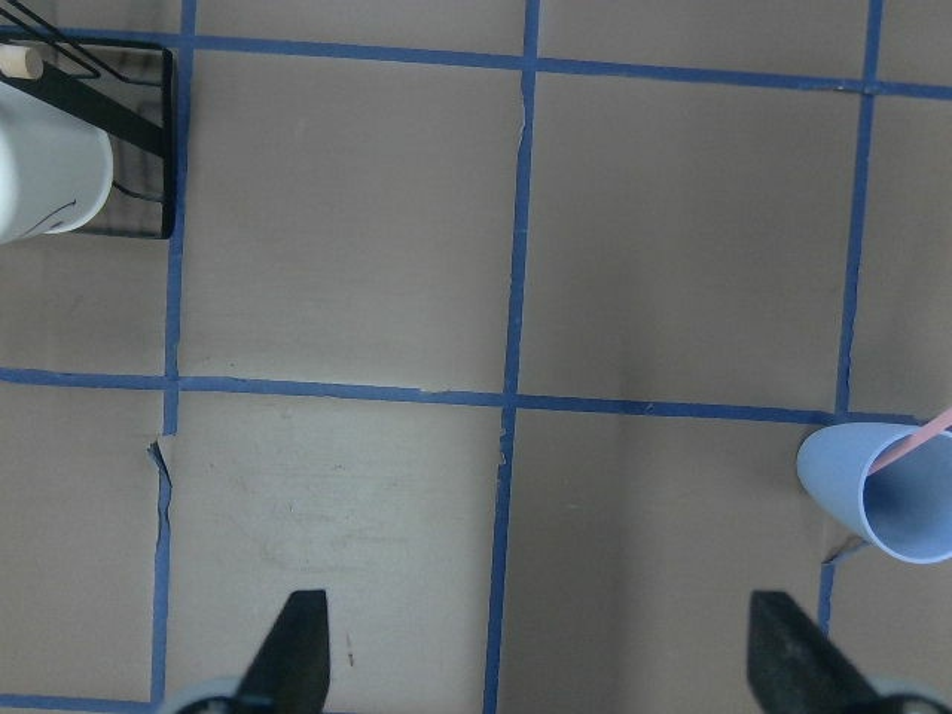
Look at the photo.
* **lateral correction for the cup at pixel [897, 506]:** Right by 26.9 centimetres
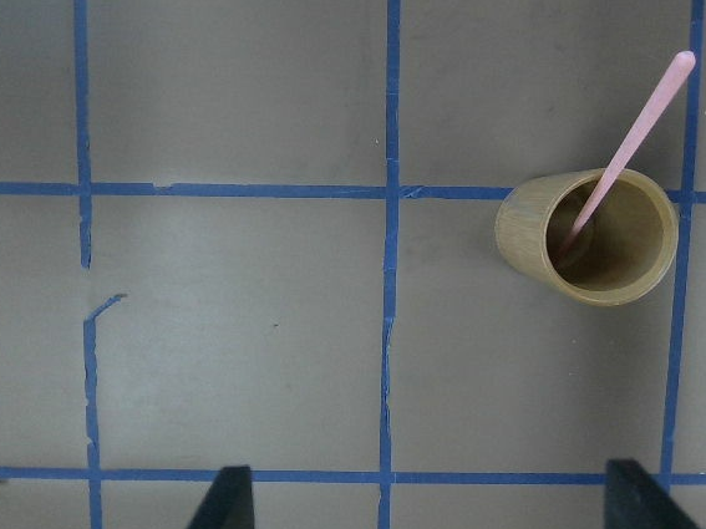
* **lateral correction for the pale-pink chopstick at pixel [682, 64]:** Right by 11.7 centimetres
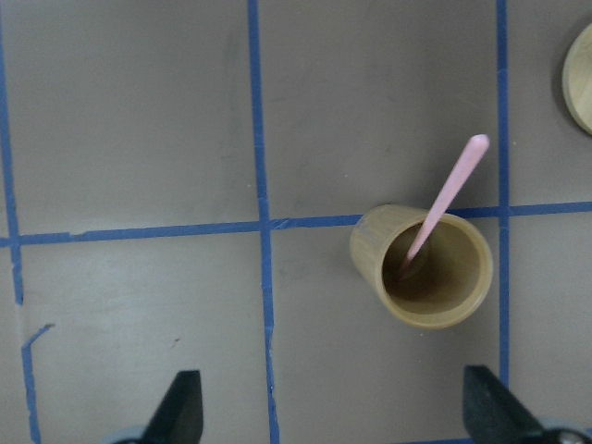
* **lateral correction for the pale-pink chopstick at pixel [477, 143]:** Right by 7.5 centimetres
